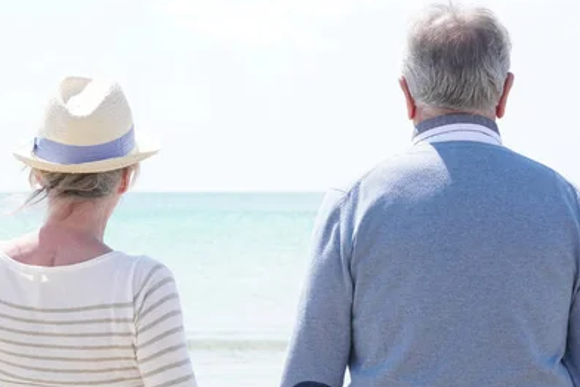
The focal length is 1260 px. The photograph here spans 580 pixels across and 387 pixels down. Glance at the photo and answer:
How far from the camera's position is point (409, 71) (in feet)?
7.97

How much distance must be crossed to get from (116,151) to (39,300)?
1.06 feet

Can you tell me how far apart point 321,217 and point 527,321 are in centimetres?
42

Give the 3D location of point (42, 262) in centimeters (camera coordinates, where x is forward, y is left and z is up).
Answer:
(229, 45, -13)

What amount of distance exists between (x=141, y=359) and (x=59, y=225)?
0.30 meters

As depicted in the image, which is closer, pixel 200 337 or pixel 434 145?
pixel 434 145

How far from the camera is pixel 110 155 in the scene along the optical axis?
93.2 inches

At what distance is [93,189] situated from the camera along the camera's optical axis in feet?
7.71

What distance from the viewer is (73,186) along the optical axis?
7.70 ft

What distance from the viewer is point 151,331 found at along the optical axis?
88.0 inches

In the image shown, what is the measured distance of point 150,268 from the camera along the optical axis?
7.38ft

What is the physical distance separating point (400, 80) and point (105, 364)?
79 centimetres

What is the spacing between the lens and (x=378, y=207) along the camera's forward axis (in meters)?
2.28

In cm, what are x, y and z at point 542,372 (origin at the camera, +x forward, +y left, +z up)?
(224, -45, -32)

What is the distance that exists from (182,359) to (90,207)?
34 cm

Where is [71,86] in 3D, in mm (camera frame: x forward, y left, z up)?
(2485, 433, 213)

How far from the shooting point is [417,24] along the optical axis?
2.40m

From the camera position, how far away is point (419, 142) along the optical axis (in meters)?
2.41

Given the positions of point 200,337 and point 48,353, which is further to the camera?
point 200,337

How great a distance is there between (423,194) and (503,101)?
0.93 ft

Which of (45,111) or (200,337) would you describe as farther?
(200,337)
